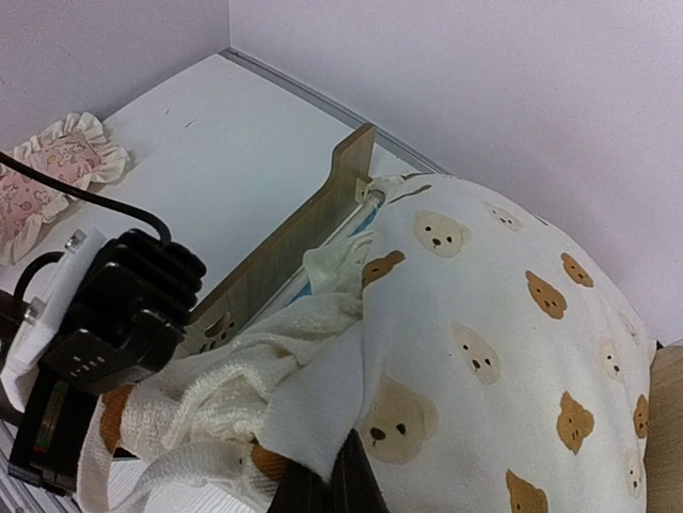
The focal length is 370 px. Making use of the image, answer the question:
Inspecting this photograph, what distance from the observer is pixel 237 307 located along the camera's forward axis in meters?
0.398

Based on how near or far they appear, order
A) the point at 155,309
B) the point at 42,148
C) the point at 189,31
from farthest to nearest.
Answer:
the point at 189,31 > the point at 42,148 > the point at 155,309

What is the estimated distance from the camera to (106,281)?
6.6 centimetres

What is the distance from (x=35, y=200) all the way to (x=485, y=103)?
0.705 metres

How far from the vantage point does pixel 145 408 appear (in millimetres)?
109

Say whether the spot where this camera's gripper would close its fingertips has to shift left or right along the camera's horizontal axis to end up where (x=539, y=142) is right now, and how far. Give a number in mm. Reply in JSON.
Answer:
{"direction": "right", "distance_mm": 307}

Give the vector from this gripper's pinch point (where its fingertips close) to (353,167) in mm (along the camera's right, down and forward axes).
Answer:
(25, -163, 353)

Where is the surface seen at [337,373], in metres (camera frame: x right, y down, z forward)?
(0.001, 0.037, 0.112)

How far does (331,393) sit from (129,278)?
63 millimetres

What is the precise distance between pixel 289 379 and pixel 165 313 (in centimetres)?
4.4

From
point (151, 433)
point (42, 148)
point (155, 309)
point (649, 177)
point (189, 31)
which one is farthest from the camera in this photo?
point (189, 31)

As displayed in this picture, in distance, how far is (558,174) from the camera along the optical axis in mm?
484

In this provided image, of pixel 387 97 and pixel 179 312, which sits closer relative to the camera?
pixel 179 312

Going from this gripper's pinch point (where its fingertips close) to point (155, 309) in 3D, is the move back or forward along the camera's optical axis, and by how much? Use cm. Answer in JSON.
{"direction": "back", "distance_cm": 2.2}

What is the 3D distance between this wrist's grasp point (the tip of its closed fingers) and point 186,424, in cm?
4.7

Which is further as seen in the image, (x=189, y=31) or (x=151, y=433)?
(x=189, y=31)

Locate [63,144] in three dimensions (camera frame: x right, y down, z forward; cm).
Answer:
(-44.4, -18.4, 47.0)

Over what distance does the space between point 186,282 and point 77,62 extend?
2.186 ft

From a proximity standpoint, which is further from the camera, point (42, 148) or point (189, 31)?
point (189, 31)

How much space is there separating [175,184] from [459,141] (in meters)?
0.464

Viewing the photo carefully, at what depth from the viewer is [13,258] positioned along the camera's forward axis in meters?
0.416

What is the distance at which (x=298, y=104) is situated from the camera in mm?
646

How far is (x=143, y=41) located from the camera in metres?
0.564

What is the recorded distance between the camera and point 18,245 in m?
0.419

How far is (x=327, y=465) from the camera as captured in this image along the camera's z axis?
0.243ft

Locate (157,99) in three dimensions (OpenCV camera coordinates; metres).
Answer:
(-0.343, -0.305, 0.612)

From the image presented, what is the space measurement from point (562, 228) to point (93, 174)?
762 mm
